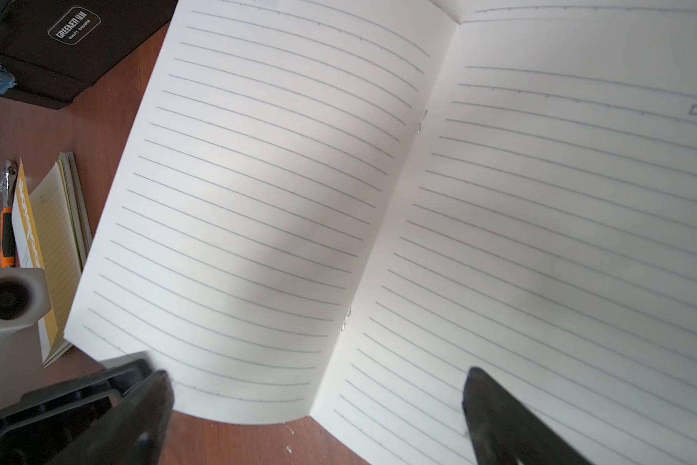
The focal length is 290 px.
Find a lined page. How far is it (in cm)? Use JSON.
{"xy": [286, 98], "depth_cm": 15.5}
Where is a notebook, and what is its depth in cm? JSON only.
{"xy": [410, 195], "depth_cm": 15.5}
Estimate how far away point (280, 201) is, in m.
0.154
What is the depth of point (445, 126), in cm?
14.8
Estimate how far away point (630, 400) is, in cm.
11.2
